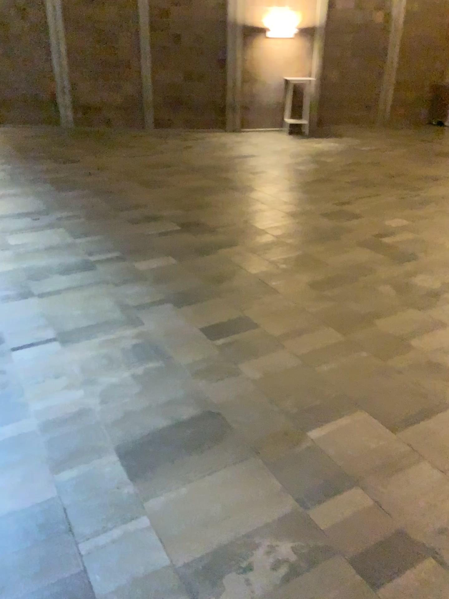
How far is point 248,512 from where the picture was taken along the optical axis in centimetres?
215

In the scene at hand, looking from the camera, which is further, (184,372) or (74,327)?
(74,327)

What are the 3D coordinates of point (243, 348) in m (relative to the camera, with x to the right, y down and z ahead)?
(0.13, 0.37, 3.34)

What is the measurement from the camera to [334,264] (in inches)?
183

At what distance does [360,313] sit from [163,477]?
2093 millimetres

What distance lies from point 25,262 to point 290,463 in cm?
326

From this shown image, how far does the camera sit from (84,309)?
3824mm

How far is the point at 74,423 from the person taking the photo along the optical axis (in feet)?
8.69

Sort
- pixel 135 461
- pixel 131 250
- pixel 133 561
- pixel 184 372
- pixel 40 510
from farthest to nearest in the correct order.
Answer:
pixel 131 250 → pixel 184 372 → pixel 135 461 → pixel 40 510 → pixel 133 561

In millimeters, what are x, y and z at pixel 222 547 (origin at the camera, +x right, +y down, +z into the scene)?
(-5, 1016, 1990)

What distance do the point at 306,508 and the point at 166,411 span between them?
936mm

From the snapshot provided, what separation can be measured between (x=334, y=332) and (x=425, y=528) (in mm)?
1619

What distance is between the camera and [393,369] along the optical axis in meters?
3.12

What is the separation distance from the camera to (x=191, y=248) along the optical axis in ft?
16.3

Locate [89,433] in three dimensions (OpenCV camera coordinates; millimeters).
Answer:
(-699, 725, 2586)

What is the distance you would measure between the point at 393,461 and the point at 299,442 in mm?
456

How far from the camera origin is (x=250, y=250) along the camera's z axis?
4.95m

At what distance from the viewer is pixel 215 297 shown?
13.2 ft

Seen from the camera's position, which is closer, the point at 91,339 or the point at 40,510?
the point at 40,510

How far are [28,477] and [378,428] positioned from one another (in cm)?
176

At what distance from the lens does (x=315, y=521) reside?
211 cm

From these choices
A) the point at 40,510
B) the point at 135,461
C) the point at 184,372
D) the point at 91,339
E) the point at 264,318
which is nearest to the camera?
the point at 40,510

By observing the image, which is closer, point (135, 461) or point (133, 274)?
point (135, 461)
